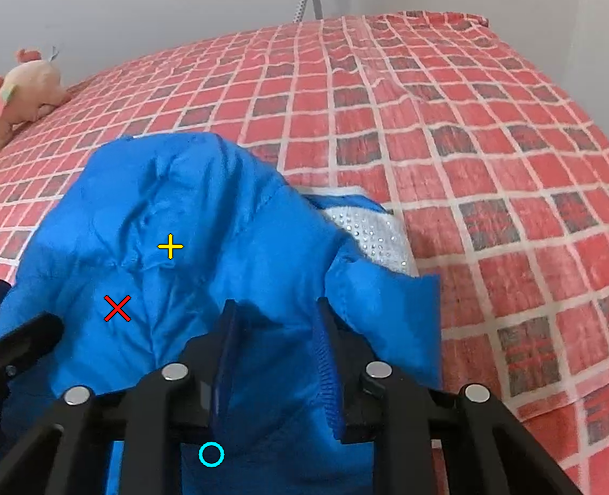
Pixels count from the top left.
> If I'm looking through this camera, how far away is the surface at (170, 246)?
Approx. 0.126 metres
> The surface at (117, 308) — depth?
Approx. 0.118 metres
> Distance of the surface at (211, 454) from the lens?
Approx. 0.093 metres
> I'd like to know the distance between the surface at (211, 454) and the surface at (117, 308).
Approx. 0.069 metres
